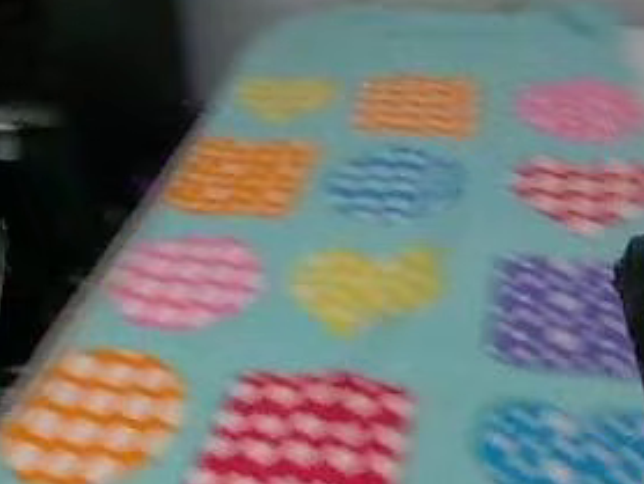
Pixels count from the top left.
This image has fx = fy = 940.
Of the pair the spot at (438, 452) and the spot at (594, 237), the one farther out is the spot at (594, 237).
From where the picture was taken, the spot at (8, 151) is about 108.5 centimetres away.
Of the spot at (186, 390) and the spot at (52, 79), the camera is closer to the spot at (186, 390).
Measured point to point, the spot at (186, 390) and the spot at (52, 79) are 49.6 centimetres apart.
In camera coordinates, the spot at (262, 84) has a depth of 106.9 centimetres.
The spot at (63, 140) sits 107.0 centimetres from the camera.
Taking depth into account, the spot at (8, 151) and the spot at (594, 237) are 66.3 centimetres apart.
